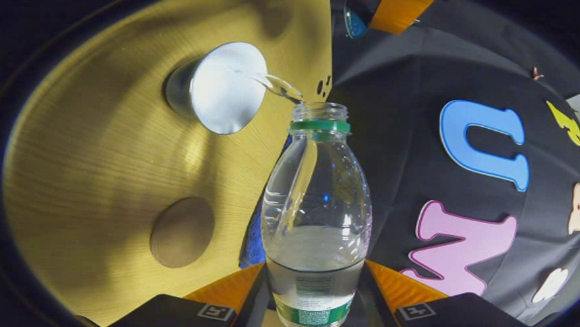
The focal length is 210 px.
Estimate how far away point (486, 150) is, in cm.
39.4
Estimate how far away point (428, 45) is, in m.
0.338
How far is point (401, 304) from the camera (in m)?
0.082
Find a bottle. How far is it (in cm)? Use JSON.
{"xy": [315, 205], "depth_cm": 9.8}
